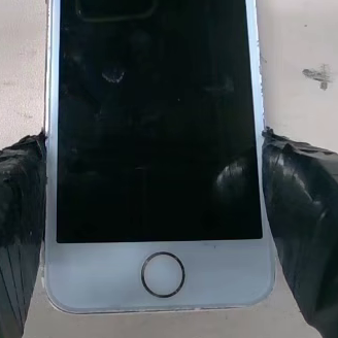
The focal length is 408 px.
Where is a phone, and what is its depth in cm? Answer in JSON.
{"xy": [149, 80], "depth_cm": 10.2}
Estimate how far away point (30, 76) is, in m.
0.12
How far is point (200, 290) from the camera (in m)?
0.09
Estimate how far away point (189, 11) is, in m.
0.11
